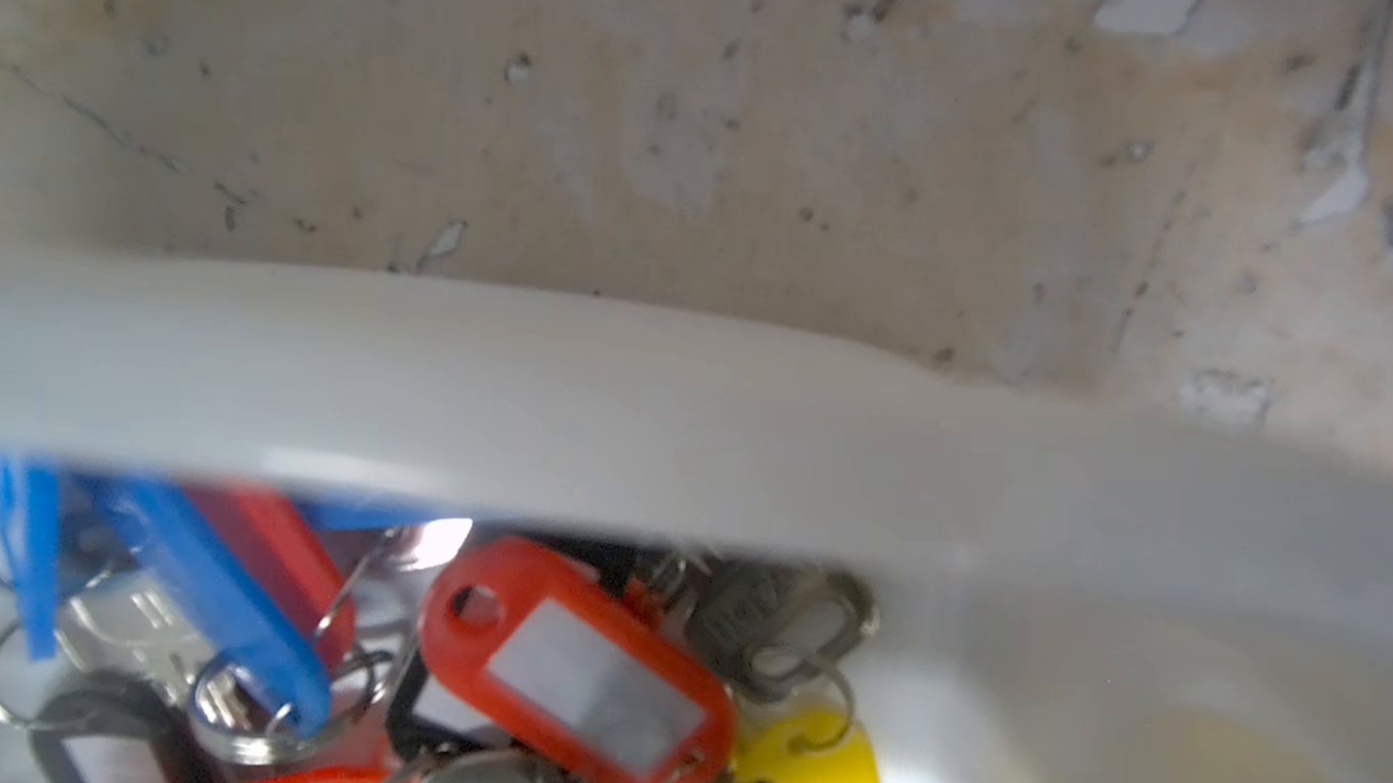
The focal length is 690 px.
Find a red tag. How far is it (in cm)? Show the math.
Location: (578, 672)
Endpoints: (437, 580), (727, 766)
Size in pixels = √((727 − 437)² + (766 − 580)²) = 345 px
Actual size ≈ 4.6 cm
Distance = focal length × actual size / size in pixels = 690 × 4.6 / 345 = 9.2 cm
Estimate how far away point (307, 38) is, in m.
0.078
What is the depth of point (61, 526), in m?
0.080
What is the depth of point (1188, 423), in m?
0.090
